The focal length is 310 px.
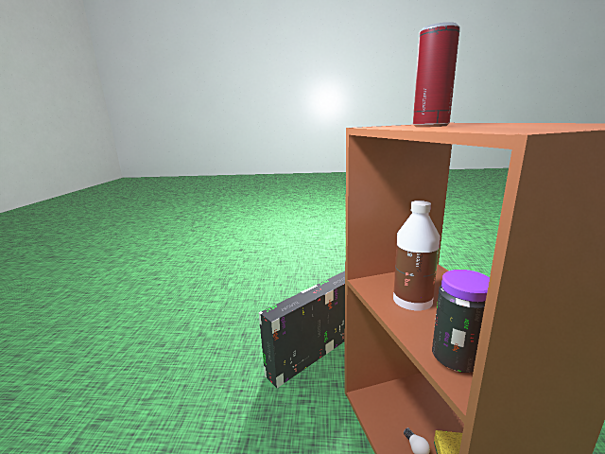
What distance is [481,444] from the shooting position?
14.02 inches

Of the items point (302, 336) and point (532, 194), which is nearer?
point (532, 194)

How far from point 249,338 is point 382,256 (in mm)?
536

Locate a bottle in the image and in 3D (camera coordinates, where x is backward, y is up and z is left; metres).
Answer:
[416, 259], at (-0.515, -0.053, -0.186)

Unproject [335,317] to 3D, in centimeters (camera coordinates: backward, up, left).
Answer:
(-88.2, -25.3, -9.1)

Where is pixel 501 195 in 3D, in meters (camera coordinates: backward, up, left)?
(-2.504, 0.252, -1.583)

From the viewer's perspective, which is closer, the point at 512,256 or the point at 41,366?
the point at 512,256

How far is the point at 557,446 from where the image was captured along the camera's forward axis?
0.41 metres

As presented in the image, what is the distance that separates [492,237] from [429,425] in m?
1.30

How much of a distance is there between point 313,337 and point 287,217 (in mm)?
1382

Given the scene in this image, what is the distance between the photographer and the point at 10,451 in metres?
0.66

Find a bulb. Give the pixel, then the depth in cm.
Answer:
(417, 443), 59.9 cm

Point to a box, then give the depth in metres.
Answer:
[302, 329], 0.802 metres

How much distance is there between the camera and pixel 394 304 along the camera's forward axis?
0.57 m

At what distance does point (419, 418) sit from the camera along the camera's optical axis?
682 mm

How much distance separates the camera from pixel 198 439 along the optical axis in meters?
0.67

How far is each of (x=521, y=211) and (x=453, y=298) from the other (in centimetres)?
15.8

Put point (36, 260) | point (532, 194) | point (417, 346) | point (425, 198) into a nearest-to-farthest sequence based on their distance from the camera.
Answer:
point (532, 194), point (417, 346), point (425, 198), point (36, 260)

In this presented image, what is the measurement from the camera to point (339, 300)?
87.9 cm

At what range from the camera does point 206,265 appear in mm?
1482

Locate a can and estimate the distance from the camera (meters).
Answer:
(436, 74), 0.441 meters
